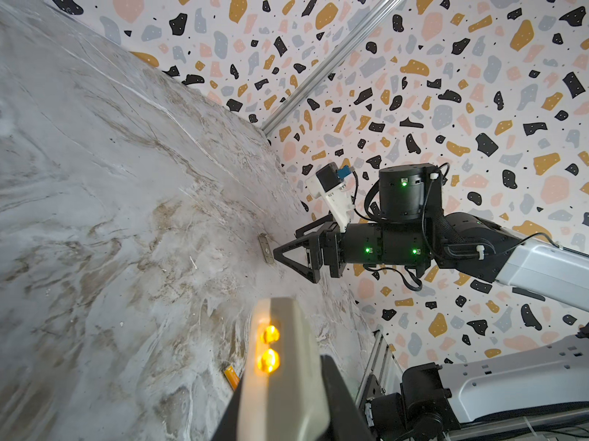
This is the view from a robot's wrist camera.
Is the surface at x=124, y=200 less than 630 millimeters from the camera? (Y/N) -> Y
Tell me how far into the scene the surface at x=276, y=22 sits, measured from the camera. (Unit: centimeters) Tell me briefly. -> The depth of the surface at x=276, y=22 is 60.8 centimeters.
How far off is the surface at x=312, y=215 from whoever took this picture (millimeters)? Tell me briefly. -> The surface at x=312, y=215 has a depth from the camera of 842 millimeters.
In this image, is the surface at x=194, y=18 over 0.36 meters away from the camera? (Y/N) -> Y
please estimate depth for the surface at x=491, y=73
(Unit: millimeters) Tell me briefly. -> Along the camera's viewing axis, the surface at x=491, y=73 is 654 millimeters out.
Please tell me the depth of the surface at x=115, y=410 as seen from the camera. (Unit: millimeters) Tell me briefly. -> The z-distance from the camera to the surface at x=115, y=410 is 182 millimeters.
